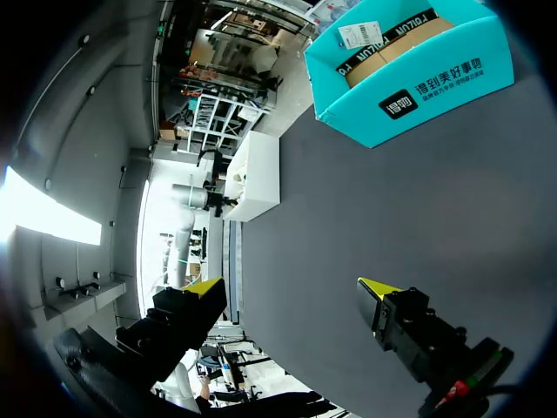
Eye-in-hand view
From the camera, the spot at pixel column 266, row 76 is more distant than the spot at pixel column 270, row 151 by 305.6cm.
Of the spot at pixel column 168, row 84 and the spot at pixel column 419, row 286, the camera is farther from the spot at pixel column 168, row 84.
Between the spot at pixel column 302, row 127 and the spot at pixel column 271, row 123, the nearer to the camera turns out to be the spot at pixel column 302, row 127.
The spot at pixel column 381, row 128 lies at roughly 28.6cm from the camera.
